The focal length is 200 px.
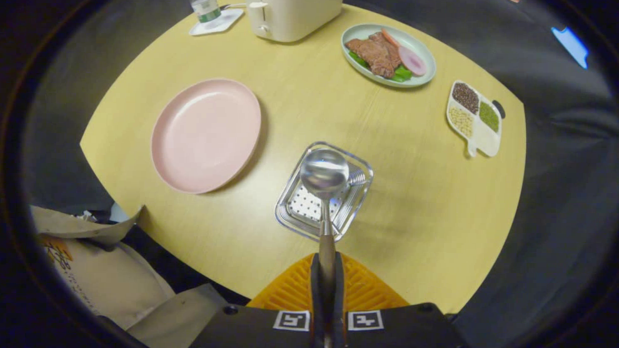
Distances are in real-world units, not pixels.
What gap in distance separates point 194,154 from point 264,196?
0.487 ft

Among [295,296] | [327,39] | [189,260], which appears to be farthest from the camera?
[327,39]

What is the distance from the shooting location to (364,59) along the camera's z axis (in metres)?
0.304

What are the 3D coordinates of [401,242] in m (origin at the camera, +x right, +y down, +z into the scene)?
(0.146, 0.127, 0.290)

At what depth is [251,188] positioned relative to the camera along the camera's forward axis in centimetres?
30.4

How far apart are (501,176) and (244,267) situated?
55.5 cm

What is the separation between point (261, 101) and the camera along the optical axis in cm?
32.5

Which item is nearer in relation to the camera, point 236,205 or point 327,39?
point 236,205

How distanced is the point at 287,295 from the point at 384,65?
0.371 meters

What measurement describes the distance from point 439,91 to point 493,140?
6.83 inches

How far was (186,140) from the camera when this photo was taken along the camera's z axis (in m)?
0.308

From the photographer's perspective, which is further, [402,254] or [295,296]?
[402,254]

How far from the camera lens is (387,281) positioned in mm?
282

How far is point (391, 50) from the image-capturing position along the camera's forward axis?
0.986ft

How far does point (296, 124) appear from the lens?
12.59 inches

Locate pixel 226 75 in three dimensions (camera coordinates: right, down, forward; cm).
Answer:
(-16.7, -21.9, 33.3)

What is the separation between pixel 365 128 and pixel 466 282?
424mm

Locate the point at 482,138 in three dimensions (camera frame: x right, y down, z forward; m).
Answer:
(0.348, -0.086, 0.300)

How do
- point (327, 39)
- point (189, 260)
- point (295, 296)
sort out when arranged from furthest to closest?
point (327, 39), point (189, 260), point (295, 296)

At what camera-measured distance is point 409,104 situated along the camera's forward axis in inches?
12.84

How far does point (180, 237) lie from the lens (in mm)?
292

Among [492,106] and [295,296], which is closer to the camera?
[295,296]

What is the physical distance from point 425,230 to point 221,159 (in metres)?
0.361
